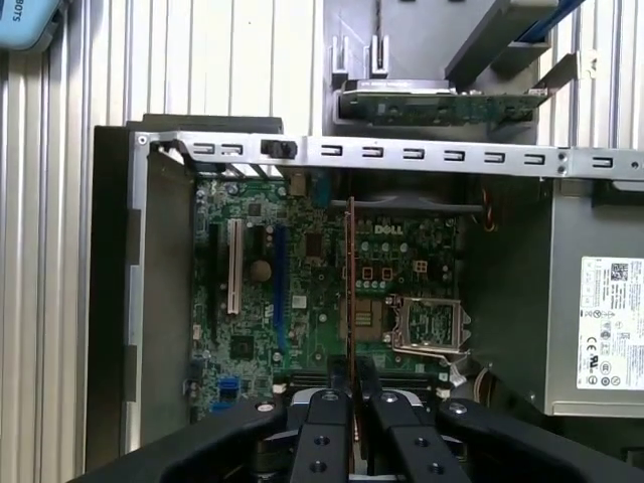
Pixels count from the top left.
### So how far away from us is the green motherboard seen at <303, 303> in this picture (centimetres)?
37.3

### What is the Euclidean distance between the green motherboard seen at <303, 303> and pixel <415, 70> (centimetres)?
24.4

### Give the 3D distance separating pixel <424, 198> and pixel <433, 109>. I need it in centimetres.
13.4

